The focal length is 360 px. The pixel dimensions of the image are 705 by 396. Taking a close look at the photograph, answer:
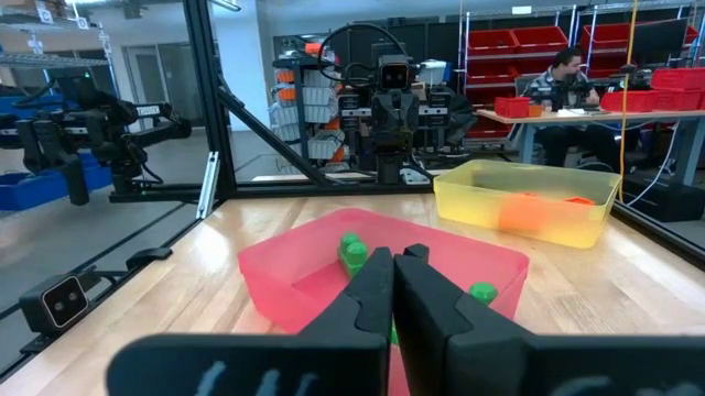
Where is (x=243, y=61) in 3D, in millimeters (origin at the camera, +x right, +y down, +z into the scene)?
(-1426, -1800, 4577)

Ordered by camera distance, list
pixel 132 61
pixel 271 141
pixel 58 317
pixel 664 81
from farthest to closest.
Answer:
pixel 132 61
pixel 664 81
pixel 271 141
pixel 58 317

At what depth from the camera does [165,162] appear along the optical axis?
12.151ft

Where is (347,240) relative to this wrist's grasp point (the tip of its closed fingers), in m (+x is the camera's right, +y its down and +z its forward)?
(-0.019, 0.035, 0.359)

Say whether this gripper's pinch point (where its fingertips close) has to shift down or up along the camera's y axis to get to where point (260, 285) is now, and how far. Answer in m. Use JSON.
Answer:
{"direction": "down", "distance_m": 0.069}

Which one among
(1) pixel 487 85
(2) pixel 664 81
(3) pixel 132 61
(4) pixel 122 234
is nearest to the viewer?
(2) pixel 664 81

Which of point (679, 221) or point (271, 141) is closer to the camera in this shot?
point (271, 141)

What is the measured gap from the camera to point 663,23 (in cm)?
304.0

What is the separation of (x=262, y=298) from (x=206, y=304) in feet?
0.299

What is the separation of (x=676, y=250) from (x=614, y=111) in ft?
7.521

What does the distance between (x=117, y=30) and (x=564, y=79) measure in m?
4.646

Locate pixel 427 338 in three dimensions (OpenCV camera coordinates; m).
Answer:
(0.014, 0.026, 0.068)

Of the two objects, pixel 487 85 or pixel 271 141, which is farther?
pixel 487 85

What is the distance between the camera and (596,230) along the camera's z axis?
465mm

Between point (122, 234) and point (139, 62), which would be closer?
point (122, 234)

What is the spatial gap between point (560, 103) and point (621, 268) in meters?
2.337

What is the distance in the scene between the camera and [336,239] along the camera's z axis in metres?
0.494

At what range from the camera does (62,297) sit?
1.246 feet

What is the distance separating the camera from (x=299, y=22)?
433.8 cm

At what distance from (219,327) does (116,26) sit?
4992 mm

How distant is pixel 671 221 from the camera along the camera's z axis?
8.120 feet

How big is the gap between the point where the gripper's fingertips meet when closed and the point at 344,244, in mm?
362

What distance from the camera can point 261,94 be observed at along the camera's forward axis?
464.3cm

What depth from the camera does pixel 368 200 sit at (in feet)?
2.382

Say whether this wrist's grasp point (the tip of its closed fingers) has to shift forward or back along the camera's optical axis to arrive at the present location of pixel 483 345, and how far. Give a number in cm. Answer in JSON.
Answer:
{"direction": "back", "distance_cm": 6.3}

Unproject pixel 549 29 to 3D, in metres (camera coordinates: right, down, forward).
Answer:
(2.001, -1.758, 3.615)

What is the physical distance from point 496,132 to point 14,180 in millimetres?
4816
